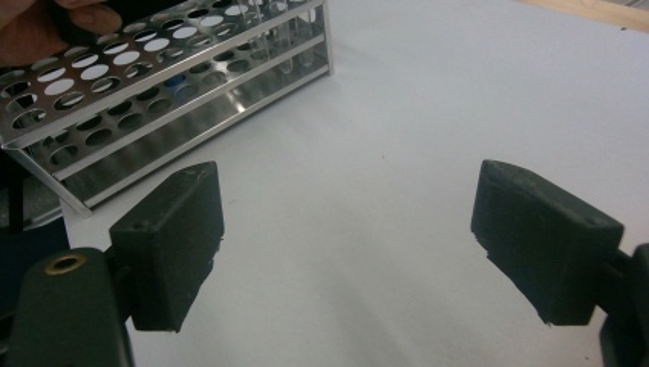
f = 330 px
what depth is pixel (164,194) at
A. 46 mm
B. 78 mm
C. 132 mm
B.
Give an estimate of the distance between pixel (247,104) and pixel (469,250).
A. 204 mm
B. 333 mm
A.
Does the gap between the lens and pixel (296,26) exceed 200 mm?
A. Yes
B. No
A.
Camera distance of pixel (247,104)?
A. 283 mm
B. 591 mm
A.
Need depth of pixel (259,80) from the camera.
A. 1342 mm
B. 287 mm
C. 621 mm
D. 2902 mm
B.
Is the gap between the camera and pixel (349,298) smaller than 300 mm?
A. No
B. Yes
B.
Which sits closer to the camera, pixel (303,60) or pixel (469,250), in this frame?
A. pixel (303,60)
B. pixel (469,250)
B.
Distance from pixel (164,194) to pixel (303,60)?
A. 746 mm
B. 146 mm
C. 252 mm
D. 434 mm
C.
